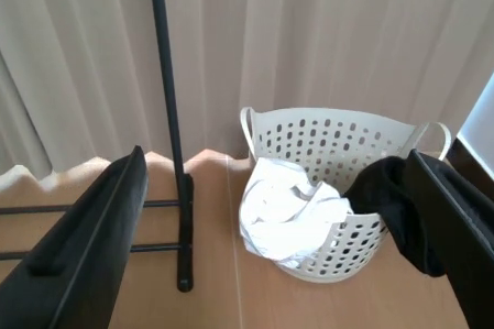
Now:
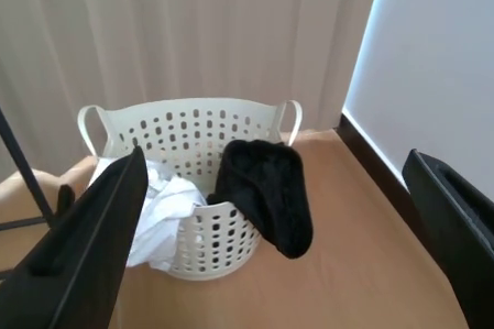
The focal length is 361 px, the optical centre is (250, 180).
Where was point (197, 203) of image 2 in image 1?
[349, 210]
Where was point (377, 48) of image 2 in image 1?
out of view
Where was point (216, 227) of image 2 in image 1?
[354, 235]
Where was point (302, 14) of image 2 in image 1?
[440, 37]
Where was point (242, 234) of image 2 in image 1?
[371, 245]
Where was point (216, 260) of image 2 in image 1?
[339, 265]
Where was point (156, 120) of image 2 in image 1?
[290, 125]
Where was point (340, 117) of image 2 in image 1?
[453, 140]
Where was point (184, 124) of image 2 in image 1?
[313, 132]
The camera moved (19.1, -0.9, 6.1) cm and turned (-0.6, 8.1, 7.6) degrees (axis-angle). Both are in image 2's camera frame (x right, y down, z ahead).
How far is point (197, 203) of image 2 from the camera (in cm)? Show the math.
Match in image 1: (349, 210)
Lens distortion: small
Corrected for the turn = (349, 210) rotated by (0.6, -8.1, -7.6) degrees = (299, 196)
Parallax in x = 299 − 197 = 102 px
Pixels from centre = 299 − 250 = 49 px
Depth = (focal length × move right − pixels from centre × move ahead) / parallax = (361 × 19.1 − 49 × 6.1) / 102 = (6895.1 − 298.9) / 102 = 6596.2 / 102 = 64.7 cm
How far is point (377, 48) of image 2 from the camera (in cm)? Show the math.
Match in image 1: out of view, so can't triangulate
Depth ≈ 109.6 cm
